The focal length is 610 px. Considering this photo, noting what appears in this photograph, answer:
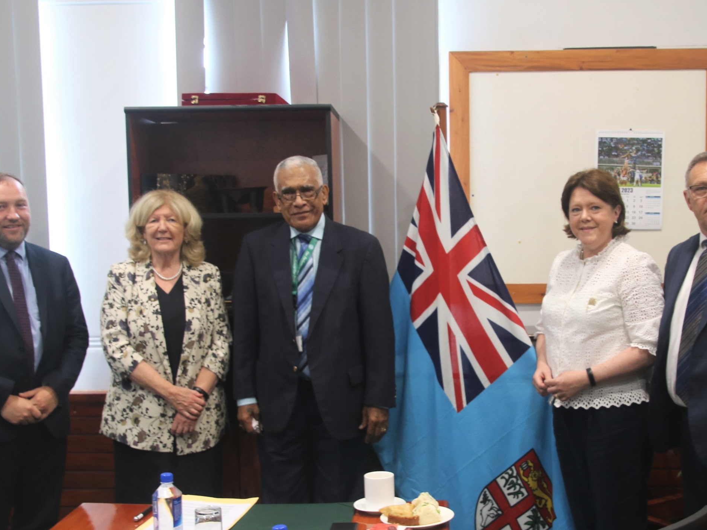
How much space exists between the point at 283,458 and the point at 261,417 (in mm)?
166

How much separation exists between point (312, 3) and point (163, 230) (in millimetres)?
1323

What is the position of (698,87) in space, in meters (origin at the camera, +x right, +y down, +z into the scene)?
(1.58, -0.81, 2.78)

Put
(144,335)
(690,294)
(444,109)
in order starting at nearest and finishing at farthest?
(690,294)
(144,335)
(444,109)

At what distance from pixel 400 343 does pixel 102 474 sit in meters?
1.61

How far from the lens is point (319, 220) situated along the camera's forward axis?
2311 mm

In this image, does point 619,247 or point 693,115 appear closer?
point 619,247

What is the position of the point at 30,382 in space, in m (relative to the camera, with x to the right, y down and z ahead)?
(-1.18, 0.43, 2.26)

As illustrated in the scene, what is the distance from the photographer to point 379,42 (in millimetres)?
2825

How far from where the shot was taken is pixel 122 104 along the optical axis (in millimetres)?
2999

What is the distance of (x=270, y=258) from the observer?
225 cm

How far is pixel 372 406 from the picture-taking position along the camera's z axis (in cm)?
220

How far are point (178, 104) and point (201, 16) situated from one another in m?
0.43

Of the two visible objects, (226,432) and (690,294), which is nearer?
(690,294)

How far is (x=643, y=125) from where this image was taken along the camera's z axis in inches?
111

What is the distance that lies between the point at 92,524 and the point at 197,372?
75cm

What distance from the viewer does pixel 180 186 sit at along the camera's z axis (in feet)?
8.92

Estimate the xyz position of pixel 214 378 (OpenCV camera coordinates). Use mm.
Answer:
(-512, 420, 2276)

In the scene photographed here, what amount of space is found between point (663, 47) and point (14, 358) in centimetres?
303

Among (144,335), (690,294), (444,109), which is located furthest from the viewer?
(444,109)

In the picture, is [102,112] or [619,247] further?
[102,112]

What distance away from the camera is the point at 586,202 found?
2.06m

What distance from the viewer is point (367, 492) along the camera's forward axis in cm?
152
